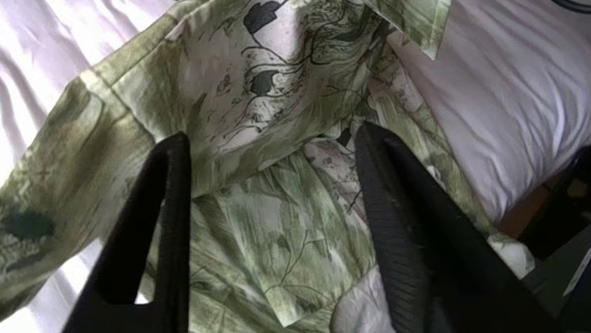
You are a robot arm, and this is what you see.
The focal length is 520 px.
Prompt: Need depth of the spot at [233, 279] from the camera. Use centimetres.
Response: 44.7 centimeters

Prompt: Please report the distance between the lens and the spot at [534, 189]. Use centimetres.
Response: 64.4 centimeters

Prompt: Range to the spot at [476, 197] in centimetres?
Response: 58.3 centimeters

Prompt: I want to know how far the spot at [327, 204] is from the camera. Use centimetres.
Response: 50.5 centimeters

